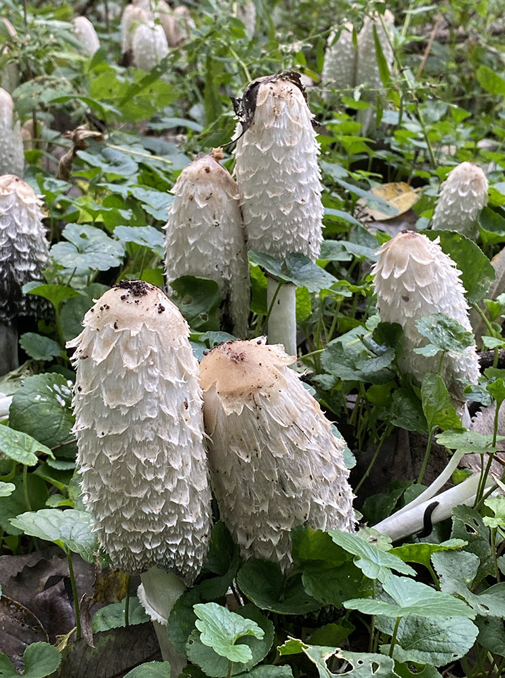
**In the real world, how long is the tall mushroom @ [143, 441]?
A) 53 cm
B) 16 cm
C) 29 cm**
B

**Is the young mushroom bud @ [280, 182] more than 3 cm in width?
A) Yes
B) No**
A

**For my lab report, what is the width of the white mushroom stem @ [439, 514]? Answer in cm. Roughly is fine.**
1 cm

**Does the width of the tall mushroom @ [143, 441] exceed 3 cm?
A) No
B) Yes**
B

